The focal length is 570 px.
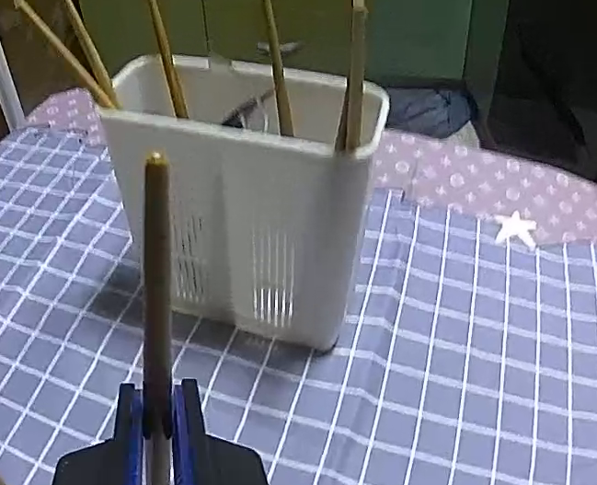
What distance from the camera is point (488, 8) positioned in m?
1.540

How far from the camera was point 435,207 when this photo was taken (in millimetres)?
462

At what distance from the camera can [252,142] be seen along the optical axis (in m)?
0.252

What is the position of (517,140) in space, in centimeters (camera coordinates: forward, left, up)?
(148.5, -62.2, 27.9)

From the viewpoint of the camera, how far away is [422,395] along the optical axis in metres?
0.340

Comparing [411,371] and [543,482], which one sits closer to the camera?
[543,482]

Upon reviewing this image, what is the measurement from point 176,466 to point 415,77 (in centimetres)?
195.6

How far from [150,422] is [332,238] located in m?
0.183

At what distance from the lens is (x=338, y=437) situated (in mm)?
317

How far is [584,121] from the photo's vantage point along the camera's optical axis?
1.092 metres

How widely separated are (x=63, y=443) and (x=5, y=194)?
0.859 ft

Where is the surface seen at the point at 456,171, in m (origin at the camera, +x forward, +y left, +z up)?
(0.496, -0.145, 0.063)

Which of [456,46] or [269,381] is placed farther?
[456,46]

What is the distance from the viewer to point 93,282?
0.391 m

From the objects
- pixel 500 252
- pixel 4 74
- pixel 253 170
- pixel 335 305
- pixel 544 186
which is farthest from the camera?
pixel 4 74

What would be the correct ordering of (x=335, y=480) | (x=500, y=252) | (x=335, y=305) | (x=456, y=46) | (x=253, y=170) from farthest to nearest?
(x=456, y=46), (x=500, y=252), (x=335, y=305), (x=335, y=480), (x=253, y=170)

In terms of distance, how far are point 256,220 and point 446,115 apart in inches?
67.37

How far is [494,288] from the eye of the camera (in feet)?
1.322

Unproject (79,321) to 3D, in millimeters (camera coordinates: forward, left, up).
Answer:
(366, 149, -55)

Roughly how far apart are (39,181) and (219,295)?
241 mm

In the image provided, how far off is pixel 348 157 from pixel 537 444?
0.217 meters

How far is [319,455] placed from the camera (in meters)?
0.308
